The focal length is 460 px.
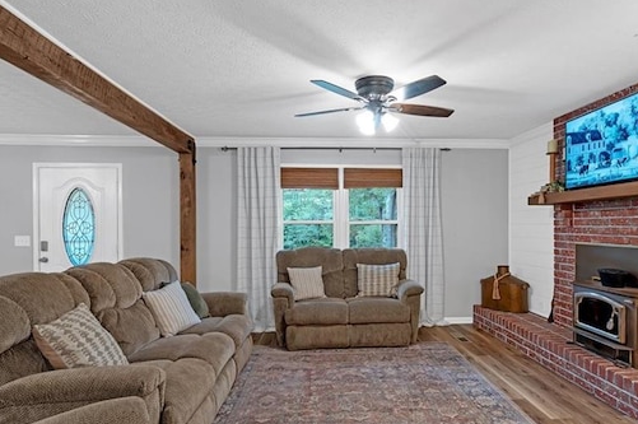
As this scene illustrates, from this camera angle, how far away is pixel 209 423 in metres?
2.73

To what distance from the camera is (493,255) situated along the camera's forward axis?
5770 millimetres

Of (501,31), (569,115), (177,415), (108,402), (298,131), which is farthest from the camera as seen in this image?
(298,131)

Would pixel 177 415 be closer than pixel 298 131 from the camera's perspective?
Yes

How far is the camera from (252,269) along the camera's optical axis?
5573 millimetres

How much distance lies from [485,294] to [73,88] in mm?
4674

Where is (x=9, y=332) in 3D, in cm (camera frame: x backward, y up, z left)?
(-210, -54, 137)

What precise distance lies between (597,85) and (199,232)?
4465 mm

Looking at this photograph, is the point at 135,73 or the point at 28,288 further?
the point at 135,73

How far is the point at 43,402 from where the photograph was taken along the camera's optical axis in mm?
1908

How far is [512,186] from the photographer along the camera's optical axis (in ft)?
18.8

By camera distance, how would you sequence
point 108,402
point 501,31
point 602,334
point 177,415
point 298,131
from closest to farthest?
point 108,402 < point 177,415 < point 501,31 < point 602,334 < point 298,131

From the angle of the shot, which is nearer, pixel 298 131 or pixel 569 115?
pixel 569 115

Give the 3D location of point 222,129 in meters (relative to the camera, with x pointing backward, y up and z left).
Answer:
(-5.26, 0.92, 1.07)

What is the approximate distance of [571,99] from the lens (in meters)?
3.98

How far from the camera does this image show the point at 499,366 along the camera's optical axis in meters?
3.92

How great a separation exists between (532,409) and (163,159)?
4.77 m

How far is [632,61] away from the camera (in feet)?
9.99

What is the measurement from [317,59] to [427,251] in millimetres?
3303

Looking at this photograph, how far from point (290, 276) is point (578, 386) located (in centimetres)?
298

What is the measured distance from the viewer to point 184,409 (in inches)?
87.0

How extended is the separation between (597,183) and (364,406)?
2657mm

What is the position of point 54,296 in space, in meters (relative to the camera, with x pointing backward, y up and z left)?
(-2.50, -0.45, 1.40)
